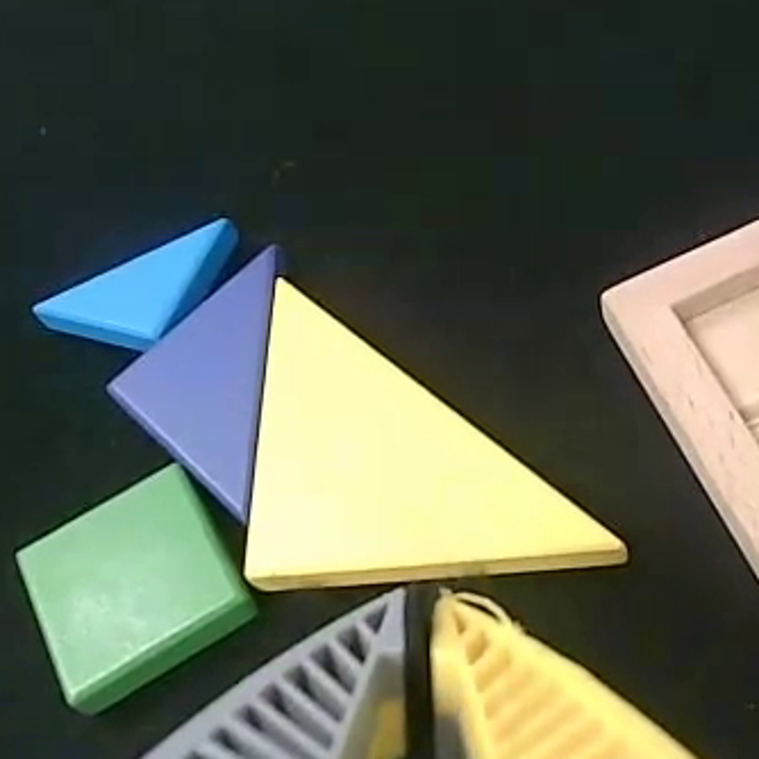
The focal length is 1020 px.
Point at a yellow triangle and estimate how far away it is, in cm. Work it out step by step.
Position in the image: (382, 473)
Endpoints: (322, 585), (455, 412)
Size in pixels = sqrt((455 - 322)^2 + (585 - 412)^2) = 218 px
True size ≈ 3.8 cm
Distance from the camera = focal length * true size / size in pixels = 1020 * 3.8 / 218 = 17.8 cm
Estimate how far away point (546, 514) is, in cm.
17.2
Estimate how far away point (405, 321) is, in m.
0.205
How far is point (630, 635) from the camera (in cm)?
16.7
